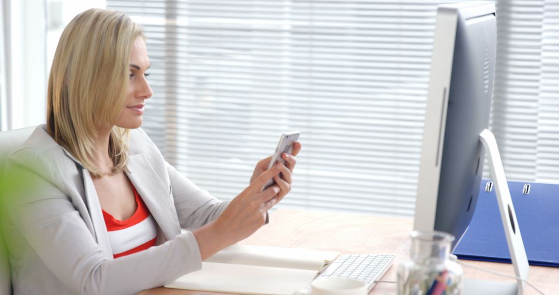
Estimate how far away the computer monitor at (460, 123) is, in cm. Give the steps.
Edges: (480, 1), (454, 246)
Real size ≈ 38.5 cm
Size in the image = √((480 − 454)² + (246 − 1)²) = 246 px
Focal length ≈ 1550 px
Distance from the camera = focal length × real size ÷ size in the image = 1550 × 38.5 ÷ 246 = 242.6 cm
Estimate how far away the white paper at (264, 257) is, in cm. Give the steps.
Edges: (218, 252), (331, 261)
Real size ≈ 21.1 cm
Size in the image = √((331 − 218)² + (261 − 252)²) = 113 px
Distance from the camera = focal length × real size ÷ size in the image = 1550 × 21.1 ÷ 113 = 289.4 cm
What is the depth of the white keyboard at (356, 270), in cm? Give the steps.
Edges: (316, 278), (395, 255)
Real size ≈ 14.7 cm
Size in the image = √((395 − 316)² + (278 − 255)²) = 82 px
Distance from the camera = focal length × real size ÷ size in the image = 1550 × 14.7 ÷ 82 = 277.9 cm
